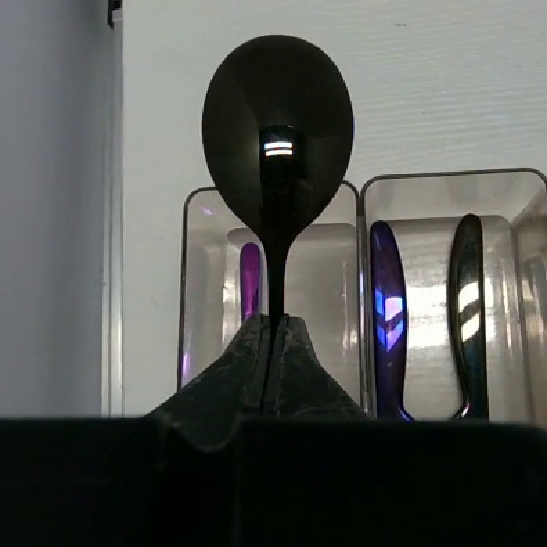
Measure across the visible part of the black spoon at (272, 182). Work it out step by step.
Physical size ~ 3.1 cm
Endpoints: (215, 182), (339, 182)
Size in pixels = 339 - 215 = 124 px
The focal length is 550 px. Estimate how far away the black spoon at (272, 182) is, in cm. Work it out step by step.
Distance = focal length * physical size / size in pixels = 550 * 3.1 / 124 = 13.8 cm
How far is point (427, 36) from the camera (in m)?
0.31
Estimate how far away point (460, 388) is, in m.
0.27
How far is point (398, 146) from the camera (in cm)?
30.1
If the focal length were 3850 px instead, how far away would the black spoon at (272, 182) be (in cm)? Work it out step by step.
Distance = focal length * physical size / size in pixels = 3850 * 3.1 / 124 = 96.2 cm
